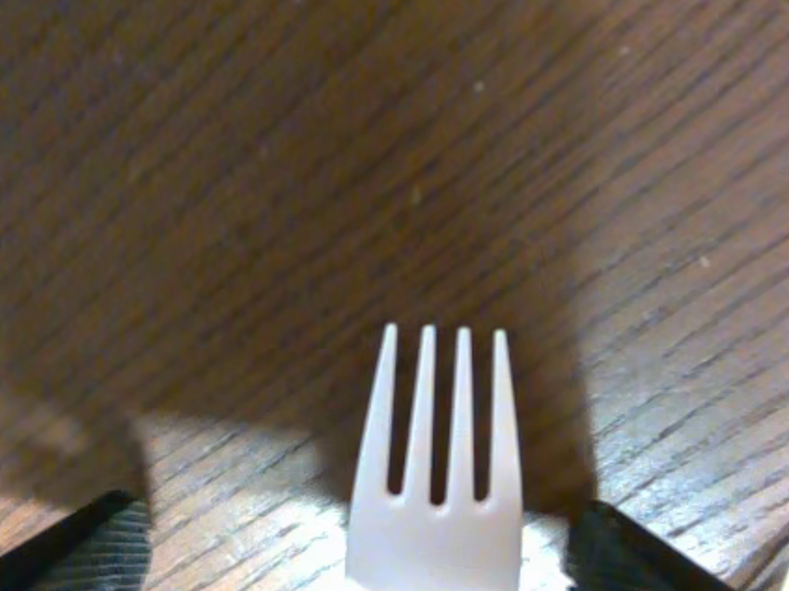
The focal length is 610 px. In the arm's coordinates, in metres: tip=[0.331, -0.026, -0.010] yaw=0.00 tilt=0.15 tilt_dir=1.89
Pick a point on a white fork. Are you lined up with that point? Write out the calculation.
White fork: pixel (431, 552)
Where the gripper would land: (354, 532)
Offset right in the picture ~ 0.012 m
Offset up in the picture ~ -0.004 m
Picture right, in the arm's axes = (cos(yaw), sin(yaw)) = (cos(0.00), sin(0.00)) = (1.000, 0.000)
Picture up, in the arm's axes = (-sin(yaw), cos(yaw)) = (0.000, 1.000)
Move = offset right * picture right + offset up * picture up = 0.012 * (1.000, 0.000) + (-0.004) * (0.000, 1.000) = (0.012, -0.004) m
Target = tip + move = (0.331, -0.026) + (0.012, -0.004) = (0.343, -0.030) m
Distance to move = sqrt(0.012**2 + (-0.004)**2) = 0.013 m
Lined up (within 0.02 m)? 0.013 < 0.02, so yes
